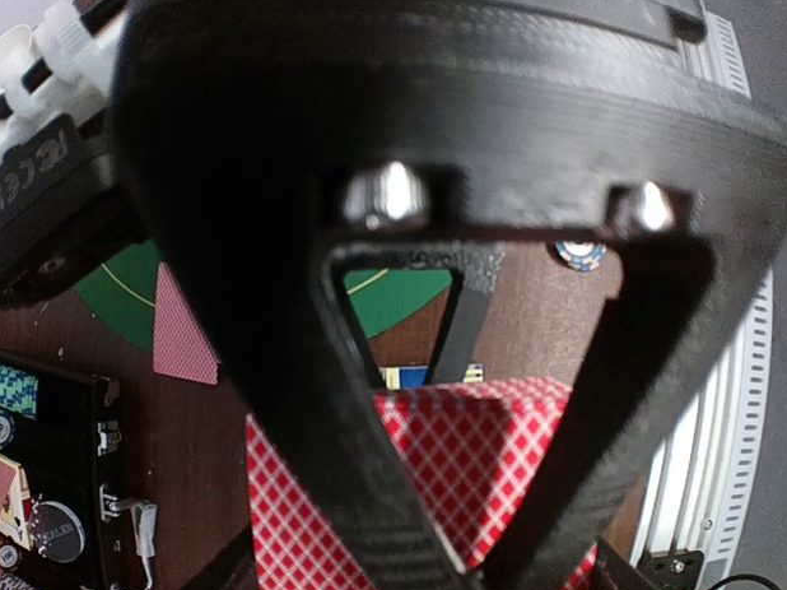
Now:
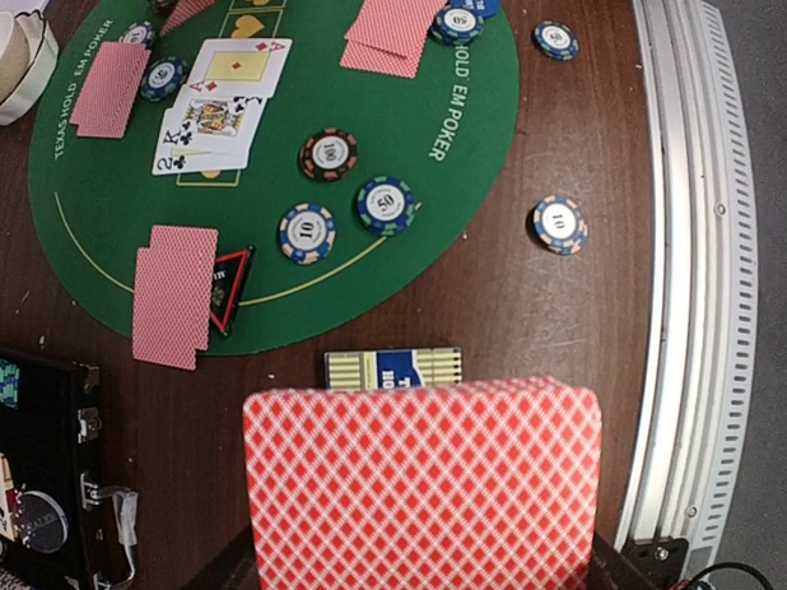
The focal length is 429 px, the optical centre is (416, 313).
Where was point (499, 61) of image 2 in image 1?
hidden
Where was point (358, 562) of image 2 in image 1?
moved
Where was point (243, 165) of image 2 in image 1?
hidden
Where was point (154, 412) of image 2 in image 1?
[175, 425]
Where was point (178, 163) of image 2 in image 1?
hidden
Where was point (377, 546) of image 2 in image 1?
moved
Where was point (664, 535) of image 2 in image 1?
[679, 548]
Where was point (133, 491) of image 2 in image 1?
[151, 503]
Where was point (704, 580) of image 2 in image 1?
out of view
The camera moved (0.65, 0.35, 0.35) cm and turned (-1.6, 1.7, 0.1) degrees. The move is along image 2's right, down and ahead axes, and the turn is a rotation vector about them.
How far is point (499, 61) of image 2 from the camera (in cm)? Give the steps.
Same point in image 1: hidden, so can't triangulate
Depth by eye ≈ 31.5 cm
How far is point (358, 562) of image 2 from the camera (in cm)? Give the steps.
Same point in image 1: it moved, so can't triangulate
Depth by eye ≈ 6.8 cm
